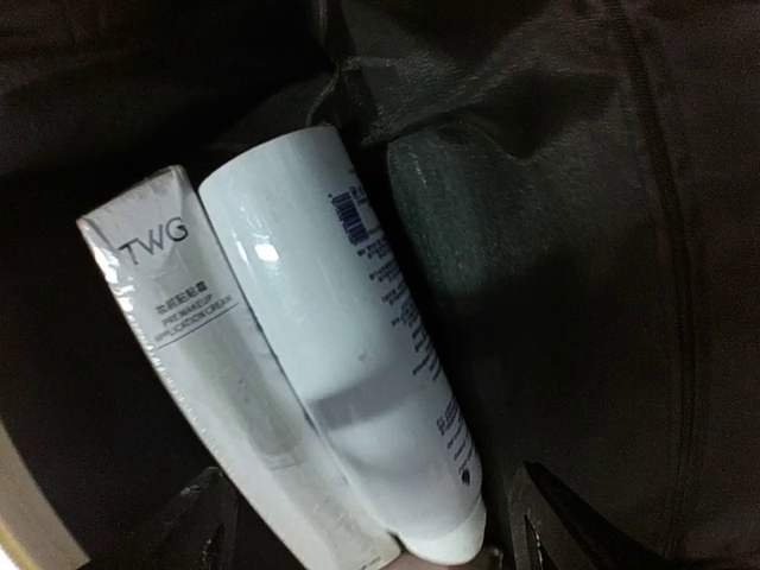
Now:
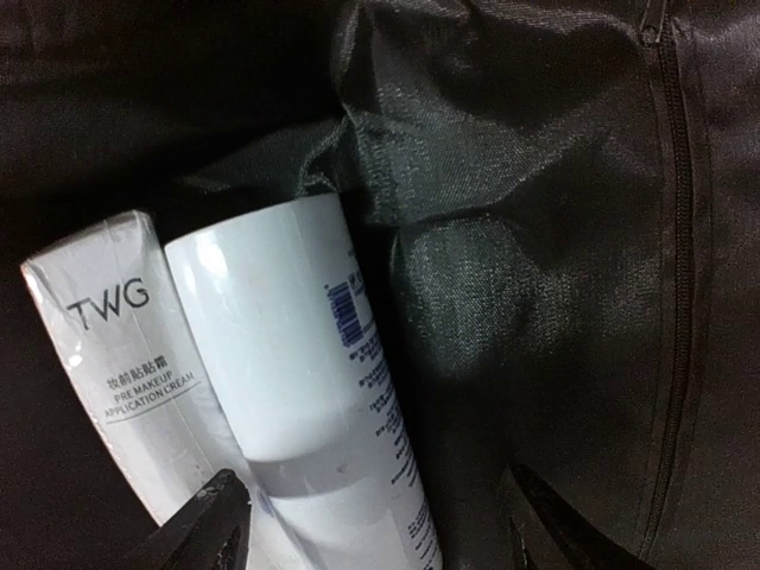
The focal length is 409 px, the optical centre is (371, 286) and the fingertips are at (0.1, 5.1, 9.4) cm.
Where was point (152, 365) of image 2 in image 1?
[194, 289]
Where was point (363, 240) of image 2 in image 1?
[362, 162]
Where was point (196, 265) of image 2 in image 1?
[223, 192]
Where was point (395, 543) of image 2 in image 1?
[430, 446]
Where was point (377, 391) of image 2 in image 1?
[388, 285]
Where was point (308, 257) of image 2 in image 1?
[312, 172]
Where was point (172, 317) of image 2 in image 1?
[210, 248]
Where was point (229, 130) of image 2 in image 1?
[239, 91]
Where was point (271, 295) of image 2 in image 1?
[285, 206]
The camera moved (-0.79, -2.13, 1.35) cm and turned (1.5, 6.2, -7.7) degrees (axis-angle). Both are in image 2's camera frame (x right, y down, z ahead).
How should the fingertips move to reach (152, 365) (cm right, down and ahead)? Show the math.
Same point in image 1: (194, 289)
Lens distortion: too large to triangulate
Estimated depth ≈ 8.1 cm
Right of the camera ≈ -4.9 cm
Down from the camera ≈ 1.8 cm
Offset = (right, down, depth) − fingertips = (-4.9, 1.8, 8.1) − (0.1, 5.1, 9.4) = (-5.0, -3.3, -1.3) cm
Between the fingers? no
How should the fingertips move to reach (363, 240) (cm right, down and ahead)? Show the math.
Same point in image 1: (362, 162)
Lens distortion: small
With the camera's turn undone = (362, 162) rotated by (-1.5, -6.2, 7.7) degrees = (334, 170)
Shift in y = 170 − 240 = -70 px
Pixels from centre = 170 − 286 = -116 px
Depth = (focal length × move down − pixels from centre × move ahead) ÷ shift = (409 × (-2.13) − (-116) × 1.35) ÷ (-70) = (-871.17 − (-156.6)) ÷ (-70) = -714.57 ÷ (-70) = 10.2 cm
Right of the camera = (x − centre x) × depth ÷ focal length = (363 − 371) × 10.2 ÷ 409 = -0.2 cm
Down from the camera = (y − centre y) × depth ÷ focal length = (240 − 286) × 10.2 ÷ 409 = -1.1 cm
Offset = (right, down, depth) − fingertips = (-0.2, -1.1, 10.2) − (0.1, 5.1, 9.4) = (-0.3, -6.2, 0.8) cm
Between the fingers? no
